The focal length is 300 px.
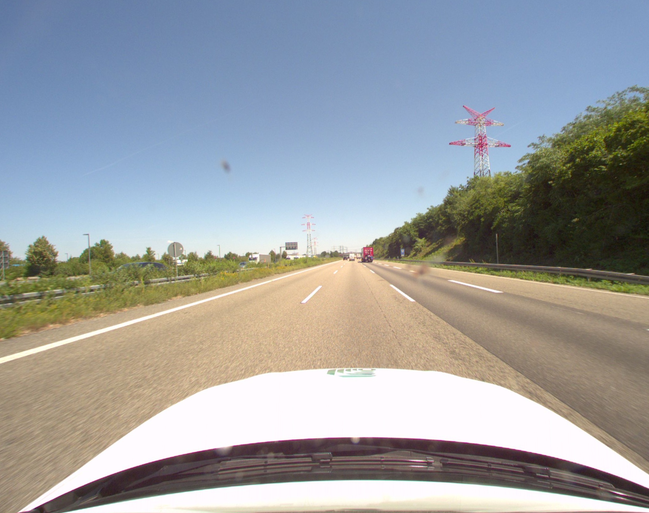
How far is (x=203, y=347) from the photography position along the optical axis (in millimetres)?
5370

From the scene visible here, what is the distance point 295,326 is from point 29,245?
6739 centimetres

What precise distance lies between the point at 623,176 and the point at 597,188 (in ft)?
12.7

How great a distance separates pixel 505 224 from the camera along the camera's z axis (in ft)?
83.8

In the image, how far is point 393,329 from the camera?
6.14 m

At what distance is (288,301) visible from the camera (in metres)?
10.6

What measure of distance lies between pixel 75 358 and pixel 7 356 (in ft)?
4.34

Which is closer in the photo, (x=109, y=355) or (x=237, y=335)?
(x=109, y=355)

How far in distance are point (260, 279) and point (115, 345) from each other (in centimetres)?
1591

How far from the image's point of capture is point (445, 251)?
4867 centimetres

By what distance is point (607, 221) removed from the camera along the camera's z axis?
15.5 m

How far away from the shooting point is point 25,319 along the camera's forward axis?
7.10 meters

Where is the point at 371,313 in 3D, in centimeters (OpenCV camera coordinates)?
(127, 149, 785)

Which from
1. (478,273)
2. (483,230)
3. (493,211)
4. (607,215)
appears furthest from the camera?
(483,230)

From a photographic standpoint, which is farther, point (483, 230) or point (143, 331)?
point (483, 230)

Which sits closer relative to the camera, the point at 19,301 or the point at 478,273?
the point at 19,301

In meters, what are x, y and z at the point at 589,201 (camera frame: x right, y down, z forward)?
(17.14, -3.48, 18.09)

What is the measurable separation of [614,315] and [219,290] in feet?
47.7

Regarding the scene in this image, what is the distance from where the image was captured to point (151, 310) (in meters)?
9.60

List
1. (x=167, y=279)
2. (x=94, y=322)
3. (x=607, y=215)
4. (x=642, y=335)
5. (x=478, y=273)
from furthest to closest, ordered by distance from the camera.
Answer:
(x=478, y=273) → (x=607, y=215) → (x=167, y=279) → (x=94, y=322) → (x=642, y=335)

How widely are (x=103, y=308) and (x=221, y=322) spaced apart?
14.1 feet

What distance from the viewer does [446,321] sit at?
266 inches

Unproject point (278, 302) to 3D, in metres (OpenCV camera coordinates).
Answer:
(-1.53, 1.55, 10.52)
